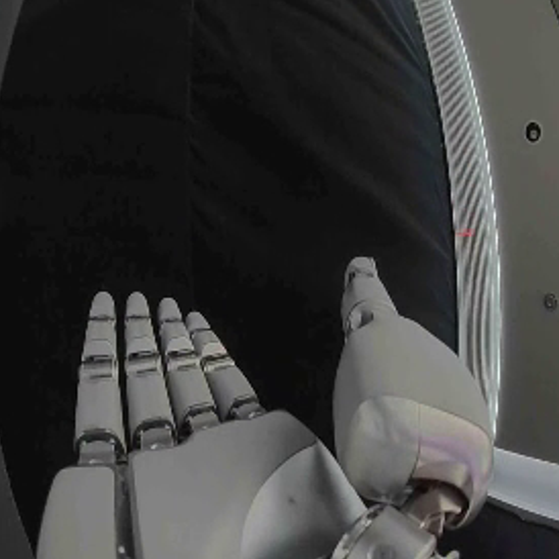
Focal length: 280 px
1. In terms of distance to the camera, which is greater: the spot at pixel (143, 5) or the spot at pixel (64, 345)?
a. the spot at pixel (143, 5)
b. the spot at pixel (64, 345)
a.
2. Give me the depth of the spot at pixel (262, 145).
a. 123cm
b. 68cm
b.
3. Which one's further back, the spot at pixel (162, 178) or the spot at pixel (451, 5)?
a. the spot at pixel (162, 178)
b. the spot at pixel (451, 5)
b.
